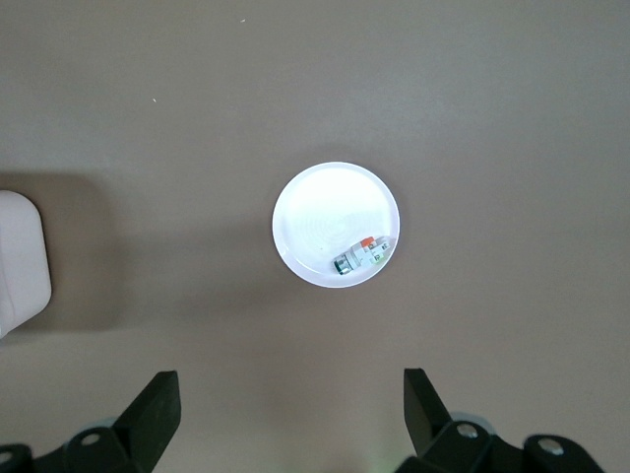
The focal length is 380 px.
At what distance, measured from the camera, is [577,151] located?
0.527 metres

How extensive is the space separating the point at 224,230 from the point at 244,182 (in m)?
0.077

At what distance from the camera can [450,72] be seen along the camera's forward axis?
1.688ft

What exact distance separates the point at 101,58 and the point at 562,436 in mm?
905

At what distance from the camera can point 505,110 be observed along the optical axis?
0.521 meters

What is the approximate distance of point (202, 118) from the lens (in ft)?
1.770

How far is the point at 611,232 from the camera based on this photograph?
1.791 ft

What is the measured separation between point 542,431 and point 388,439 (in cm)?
24.9

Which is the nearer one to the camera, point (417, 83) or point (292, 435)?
point (417, 83)

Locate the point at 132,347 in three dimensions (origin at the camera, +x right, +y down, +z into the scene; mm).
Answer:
(-298, 176, 610)

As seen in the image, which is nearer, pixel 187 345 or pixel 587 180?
pixel 587 180

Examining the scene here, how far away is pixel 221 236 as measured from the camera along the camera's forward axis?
1.874ft

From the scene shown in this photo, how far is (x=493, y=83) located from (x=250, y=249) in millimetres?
414

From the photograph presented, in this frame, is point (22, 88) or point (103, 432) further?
point (22, 88)

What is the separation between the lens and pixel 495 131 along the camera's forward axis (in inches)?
20.72

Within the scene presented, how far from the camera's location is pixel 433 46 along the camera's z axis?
0.509 metres

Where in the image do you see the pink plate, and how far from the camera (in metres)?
(325,216), 0.544 metres

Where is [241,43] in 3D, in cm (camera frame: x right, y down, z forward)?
(-10.4, -26.6, 51.9)
